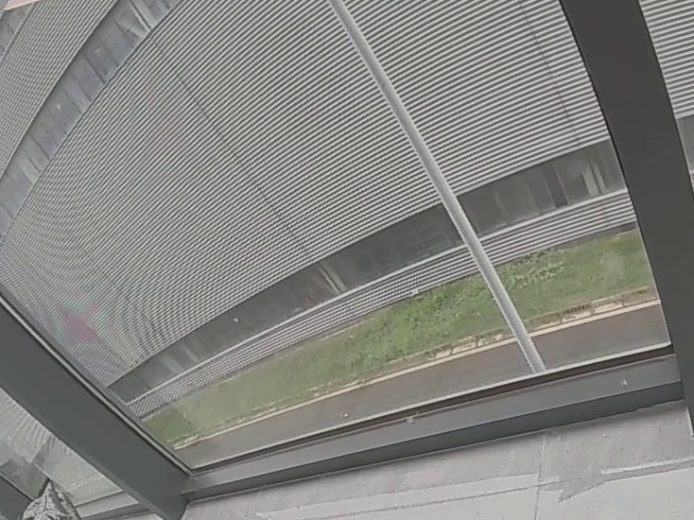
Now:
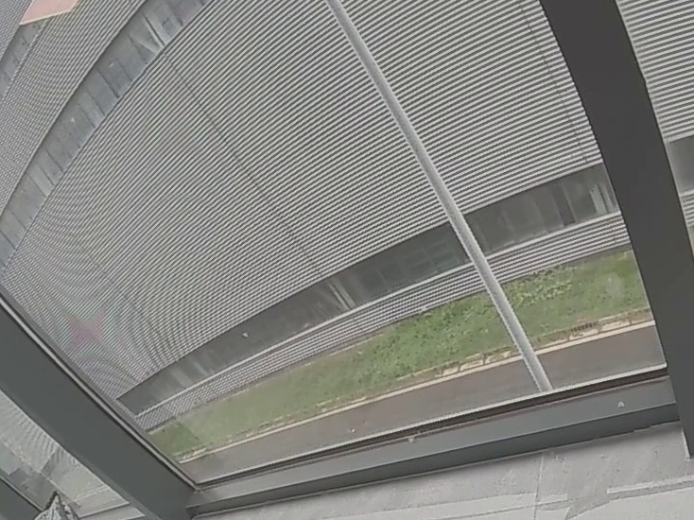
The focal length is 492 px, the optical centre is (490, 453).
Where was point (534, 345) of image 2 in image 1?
[528, 327]
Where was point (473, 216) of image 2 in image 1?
[466, 198]
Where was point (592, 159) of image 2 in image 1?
[589, 138]
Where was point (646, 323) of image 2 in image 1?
[643, 304]
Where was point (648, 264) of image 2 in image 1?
[654, 240]
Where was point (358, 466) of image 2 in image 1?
[356, 448]
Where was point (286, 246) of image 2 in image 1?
[282, 223]
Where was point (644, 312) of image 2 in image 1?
[640, 293]
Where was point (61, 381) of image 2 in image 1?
[52, 368]
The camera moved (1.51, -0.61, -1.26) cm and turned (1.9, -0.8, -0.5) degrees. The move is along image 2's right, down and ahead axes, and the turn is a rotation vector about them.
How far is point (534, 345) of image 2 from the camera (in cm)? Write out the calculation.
In image 1: (528, 327)
Lens distortion: small
Corrected for the turn = (528, 327) rotated by (-1.9, 0.8, 0.5) degrees = (536, 344)
Parallax in x = 536 − 534 = 2 px, too small to triangulate
Depth ≈ 84.0 cm
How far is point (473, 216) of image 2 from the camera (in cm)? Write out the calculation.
In image 1: (466, 198)
Lens distortion: too large to triangulate
Depth ≈ 67.0 cm
